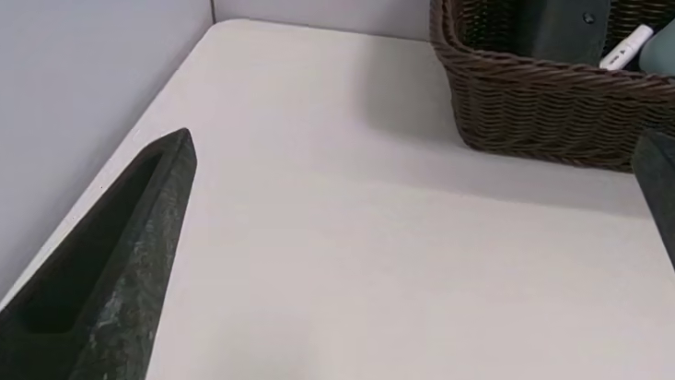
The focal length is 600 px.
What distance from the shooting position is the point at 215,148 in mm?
454

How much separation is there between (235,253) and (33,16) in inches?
7.29

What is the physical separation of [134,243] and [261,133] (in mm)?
384

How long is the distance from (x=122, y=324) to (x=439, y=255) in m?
0.31

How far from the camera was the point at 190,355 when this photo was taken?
1.083 feet

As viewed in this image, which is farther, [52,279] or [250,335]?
[250,335]

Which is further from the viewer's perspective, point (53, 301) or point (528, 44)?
point (528, 44)

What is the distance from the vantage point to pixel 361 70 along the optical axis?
532mm

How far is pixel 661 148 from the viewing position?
0.11m

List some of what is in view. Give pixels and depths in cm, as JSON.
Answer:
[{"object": "dark basket", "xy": [607, 119], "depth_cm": 38.9}]

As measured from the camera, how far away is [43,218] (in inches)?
15.76

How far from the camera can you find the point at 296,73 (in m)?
0.53

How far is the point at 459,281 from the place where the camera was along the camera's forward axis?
0.36 meters

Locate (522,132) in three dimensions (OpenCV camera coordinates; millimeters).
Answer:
(133, -41, 419)

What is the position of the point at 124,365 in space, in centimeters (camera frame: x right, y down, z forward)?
(-2.9, 2.4, 8.4)

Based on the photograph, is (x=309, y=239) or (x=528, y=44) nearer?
(x=309, y=239)

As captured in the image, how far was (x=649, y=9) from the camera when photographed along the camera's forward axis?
1.602ft

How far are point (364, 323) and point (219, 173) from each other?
0.16 m
